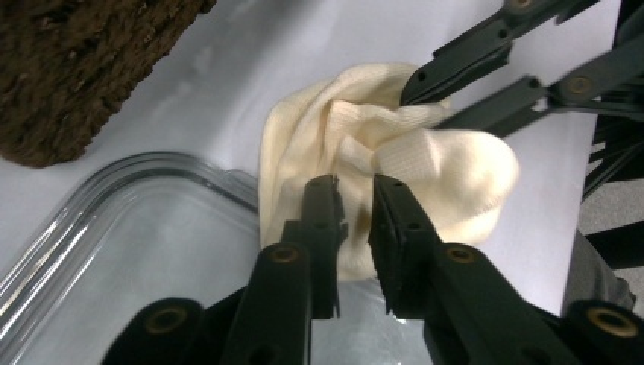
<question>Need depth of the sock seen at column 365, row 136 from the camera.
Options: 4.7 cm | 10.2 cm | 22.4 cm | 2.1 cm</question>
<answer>10.2 cm</answer>
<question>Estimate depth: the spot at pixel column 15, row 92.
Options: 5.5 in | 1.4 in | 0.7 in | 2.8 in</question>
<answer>2.8 in</answer>
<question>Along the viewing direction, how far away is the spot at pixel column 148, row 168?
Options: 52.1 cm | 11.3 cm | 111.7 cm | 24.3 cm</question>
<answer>11.3 cm</answer>
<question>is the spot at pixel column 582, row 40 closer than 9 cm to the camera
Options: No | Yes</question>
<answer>No</answer>
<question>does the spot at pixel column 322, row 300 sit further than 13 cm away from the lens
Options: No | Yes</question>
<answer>No</answer>
